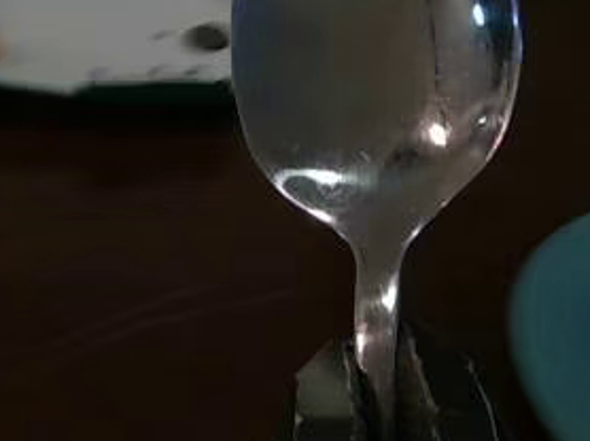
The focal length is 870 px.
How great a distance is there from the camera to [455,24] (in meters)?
0.119

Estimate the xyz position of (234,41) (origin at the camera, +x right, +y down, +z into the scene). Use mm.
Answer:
(-9, -27, 134)

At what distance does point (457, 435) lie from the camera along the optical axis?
0.272 ft

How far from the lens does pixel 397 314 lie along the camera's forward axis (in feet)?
0.376

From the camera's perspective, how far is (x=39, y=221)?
385 mm

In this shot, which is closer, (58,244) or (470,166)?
(470,166)

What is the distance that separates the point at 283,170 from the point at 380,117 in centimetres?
1.7

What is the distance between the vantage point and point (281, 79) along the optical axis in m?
0.128

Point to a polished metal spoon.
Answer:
(376, 9)

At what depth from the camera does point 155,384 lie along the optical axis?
0.305 meters

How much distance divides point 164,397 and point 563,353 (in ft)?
0.449

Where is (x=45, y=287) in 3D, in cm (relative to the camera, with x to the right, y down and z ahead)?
(-9.7, 2.7, 34.7)

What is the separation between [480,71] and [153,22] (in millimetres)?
432

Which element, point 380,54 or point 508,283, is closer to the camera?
point 380,54

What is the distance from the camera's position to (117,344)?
0.322 m

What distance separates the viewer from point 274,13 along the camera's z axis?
128 millimetres

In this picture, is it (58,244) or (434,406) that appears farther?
(58,244)
